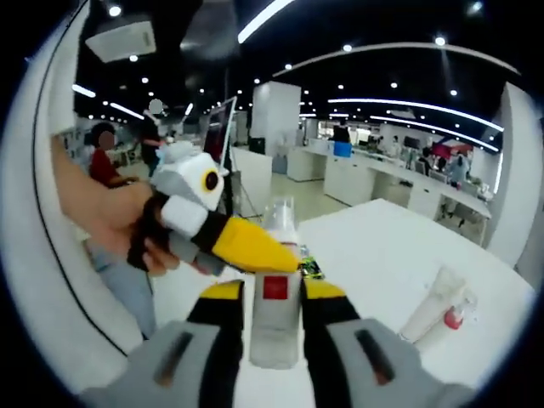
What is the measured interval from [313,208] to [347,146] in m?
1.290

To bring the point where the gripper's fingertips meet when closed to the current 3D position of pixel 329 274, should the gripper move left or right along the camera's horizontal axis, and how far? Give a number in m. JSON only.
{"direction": "right", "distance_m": 0.128}

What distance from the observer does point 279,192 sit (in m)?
3.217

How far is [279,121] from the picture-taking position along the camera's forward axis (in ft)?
14.194

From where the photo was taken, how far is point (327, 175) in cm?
305.3

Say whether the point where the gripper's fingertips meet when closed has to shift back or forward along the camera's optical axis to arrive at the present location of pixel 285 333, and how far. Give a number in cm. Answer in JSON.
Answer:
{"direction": "back", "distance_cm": 4.5}

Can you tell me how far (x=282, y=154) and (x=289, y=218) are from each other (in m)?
4.432

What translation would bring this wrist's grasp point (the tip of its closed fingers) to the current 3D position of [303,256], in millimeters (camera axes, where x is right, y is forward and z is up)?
(70, 341, -92)

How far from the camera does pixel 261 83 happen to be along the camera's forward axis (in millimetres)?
4178

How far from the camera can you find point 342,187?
2818mm

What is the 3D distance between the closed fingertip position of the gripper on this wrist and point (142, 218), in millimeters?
137

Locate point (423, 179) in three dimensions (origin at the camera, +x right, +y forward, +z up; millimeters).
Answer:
(2235, 1931, 338)

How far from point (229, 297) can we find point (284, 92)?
5050 millimetres

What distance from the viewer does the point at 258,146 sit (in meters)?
4.567

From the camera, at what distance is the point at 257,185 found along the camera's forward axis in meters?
2.107

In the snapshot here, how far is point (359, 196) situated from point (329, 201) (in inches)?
21.72

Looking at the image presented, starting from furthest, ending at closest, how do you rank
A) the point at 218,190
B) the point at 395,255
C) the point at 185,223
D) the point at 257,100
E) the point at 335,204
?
the point at 257,100
the point at 335,204
the point at 395,255
the point at 218,190
the point at 185,223

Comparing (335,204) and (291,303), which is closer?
(291,303)

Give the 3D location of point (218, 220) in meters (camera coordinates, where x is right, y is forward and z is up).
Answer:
(-0.034, 0.107, -0.011)

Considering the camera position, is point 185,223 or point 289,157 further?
point 289,157

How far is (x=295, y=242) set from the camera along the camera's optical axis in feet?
0.374

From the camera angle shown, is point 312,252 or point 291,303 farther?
point 312,252

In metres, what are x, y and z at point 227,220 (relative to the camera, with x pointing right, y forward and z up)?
(-0.028, 0.106, -0.011)

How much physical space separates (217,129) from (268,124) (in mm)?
4074

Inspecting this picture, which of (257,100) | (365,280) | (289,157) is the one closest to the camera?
(365,280)

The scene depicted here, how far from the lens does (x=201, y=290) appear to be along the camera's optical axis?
1.100ft

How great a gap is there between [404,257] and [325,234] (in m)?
0.288
